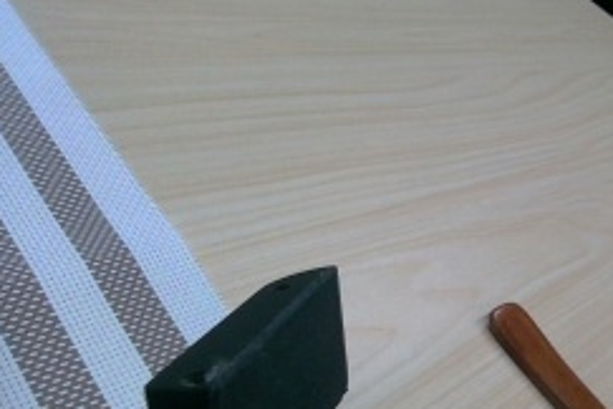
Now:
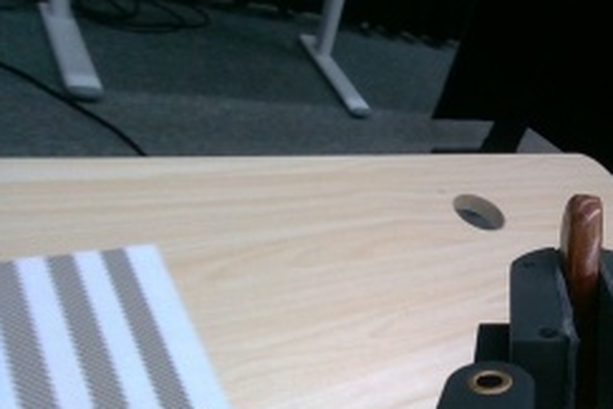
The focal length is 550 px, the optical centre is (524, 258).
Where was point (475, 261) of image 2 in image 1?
[388, 2]
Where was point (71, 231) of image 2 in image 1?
out of view
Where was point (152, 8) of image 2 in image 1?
out of view
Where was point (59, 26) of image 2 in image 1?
out of view
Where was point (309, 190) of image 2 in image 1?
out of view
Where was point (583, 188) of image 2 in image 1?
out of view
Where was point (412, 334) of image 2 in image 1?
[307, 43]
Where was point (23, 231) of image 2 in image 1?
out of view
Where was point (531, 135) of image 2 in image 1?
hidden
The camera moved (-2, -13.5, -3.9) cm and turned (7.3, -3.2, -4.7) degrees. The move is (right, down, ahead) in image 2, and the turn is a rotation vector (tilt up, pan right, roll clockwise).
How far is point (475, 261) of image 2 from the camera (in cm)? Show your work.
In image 1: (388, 2)
Lens distortion: small
With the camera's turn undone = (388, 2) rotated by (-7.3, 3.2, 4.7) degrees = (443, 77)
Shift in y = 77 − 261 = -184 px
Pixels from centre = 77 − 258 = -181 px
Depth = (focal length × move down − pixels from centre × move ahead) ÷ shift = (550 × (-13.5) − (-181) × (-3.9)) ÷ (-184) = (-7425 − 705.9) ÷ (-184) = -8130.9 ÷ (-184) = 44.2 cm
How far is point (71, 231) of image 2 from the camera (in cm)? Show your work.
In image 1: out of view, so can't triangulate
Depth by eye ≈ 29.9 cm
